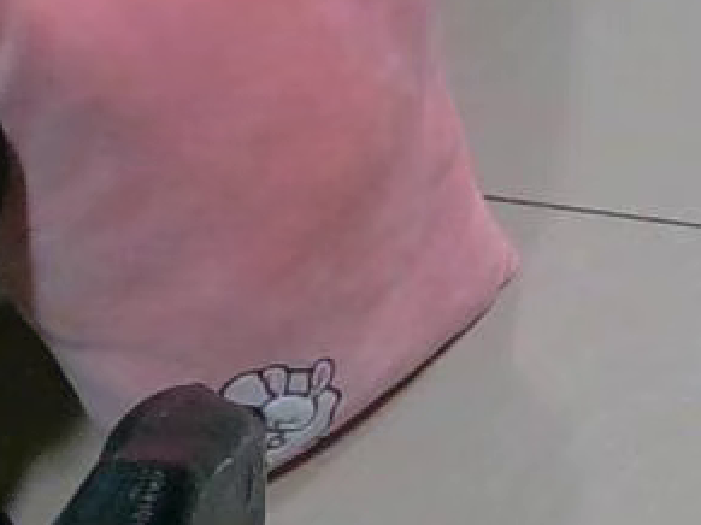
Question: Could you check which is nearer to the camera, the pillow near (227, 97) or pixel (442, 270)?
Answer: the pillow near (227, 97)

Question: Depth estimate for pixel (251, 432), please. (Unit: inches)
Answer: 3.7in

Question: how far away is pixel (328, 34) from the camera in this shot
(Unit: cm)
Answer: 37.9cm

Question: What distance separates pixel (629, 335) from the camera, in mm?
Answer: 561mm

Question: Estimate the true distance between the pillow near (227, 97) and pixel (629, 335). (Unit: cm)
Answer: 30.2cm

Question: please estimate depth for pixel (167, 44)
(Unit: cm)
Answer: 35.2cm

